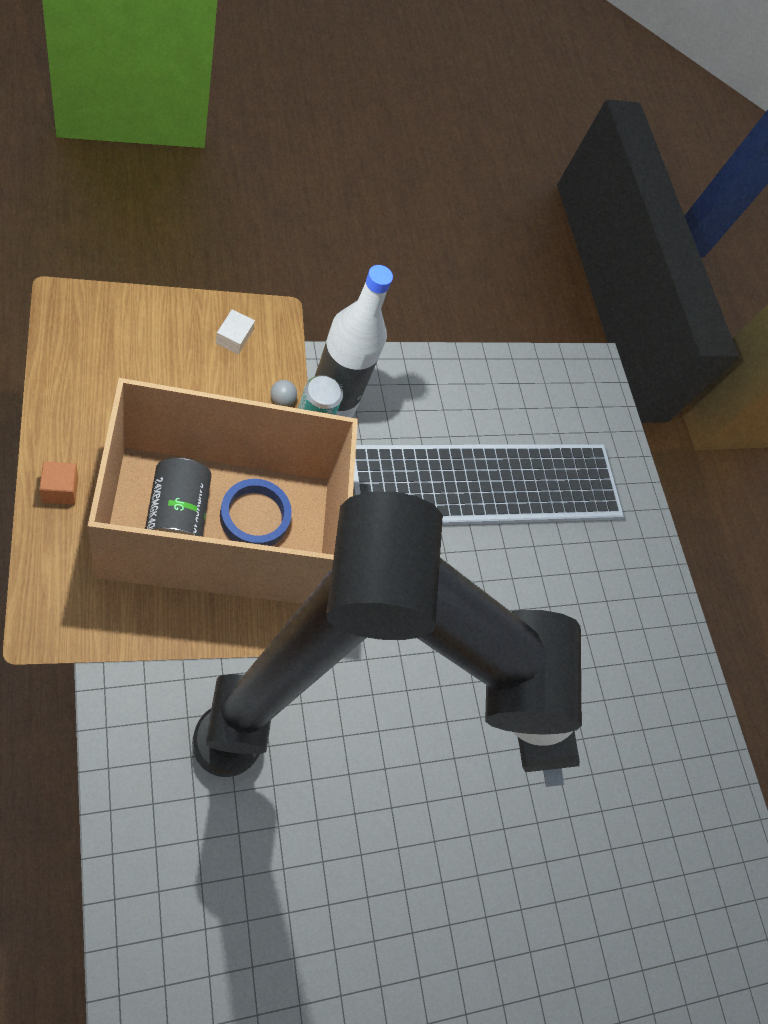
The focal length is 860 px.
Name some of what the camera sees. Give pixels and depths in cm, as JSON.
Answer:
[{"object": "block", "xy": [235, 331], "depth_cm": 128.8}]

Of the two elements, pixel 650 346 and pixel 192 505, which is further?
pixel 650 346

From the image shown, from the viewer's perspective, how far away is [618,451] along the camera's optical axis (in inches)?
55.80

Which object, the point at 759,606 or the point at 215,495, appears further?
the point at 759,606

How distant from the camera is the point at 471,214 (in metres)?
2.599

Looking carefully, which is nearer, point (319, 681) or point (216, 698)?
point (216, 698)

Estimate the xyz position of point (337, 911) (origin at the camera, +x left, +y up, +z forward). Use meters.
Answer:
(0.055, -0.476, 1.019)

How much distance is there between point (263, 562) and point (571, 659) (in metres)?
0.533

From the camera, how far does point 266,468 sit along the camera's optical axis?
122.9cm

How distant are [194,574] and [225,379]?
1.121ft

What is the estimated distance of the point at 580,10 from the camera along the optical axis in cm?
318.5

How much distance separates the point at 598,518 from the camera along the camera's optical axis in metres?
1.341

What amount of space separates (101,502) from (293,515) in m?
0.292

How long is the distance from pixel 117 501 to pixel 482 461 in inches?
21.31

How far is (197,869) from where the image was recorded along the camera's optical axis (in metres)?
1.000

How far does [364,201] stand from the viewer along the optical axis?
2509 mm

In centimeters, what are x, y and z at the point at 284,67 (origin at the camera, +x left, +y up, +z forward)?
(30.9, 138.1, 265.7)

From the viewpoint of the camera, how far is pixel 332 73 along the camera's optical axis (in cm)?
270.1
